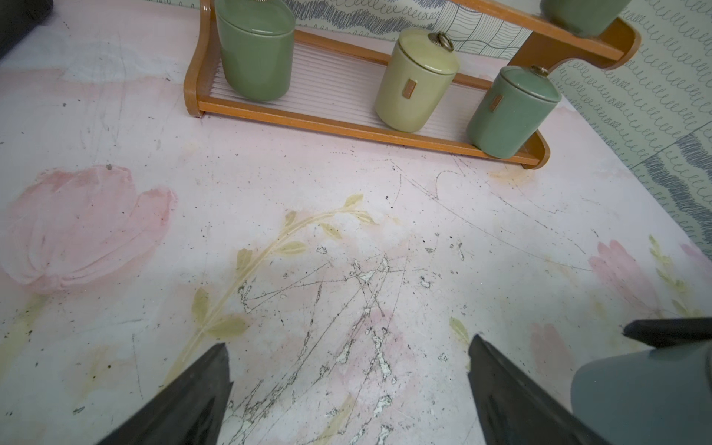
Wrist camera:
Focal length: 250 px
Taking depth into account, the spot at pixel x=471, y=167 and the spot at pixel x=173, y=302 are 387 millimetres apart.
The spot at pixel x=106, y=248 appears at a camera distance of 196 millimetres.
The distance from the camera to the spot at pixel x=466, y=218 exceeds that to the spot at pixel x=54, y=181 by 111 millimetres.
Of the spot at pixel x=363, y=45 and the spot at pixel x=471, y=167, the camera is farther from the spot at pixel x=363, y=45.
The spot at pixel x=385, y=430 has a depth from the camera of 190 millimetres.
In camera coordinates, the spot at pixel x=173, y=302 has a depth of 192 millimetres.
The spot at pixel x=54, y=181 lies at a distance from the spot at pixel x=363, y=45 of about 458 millimetres.
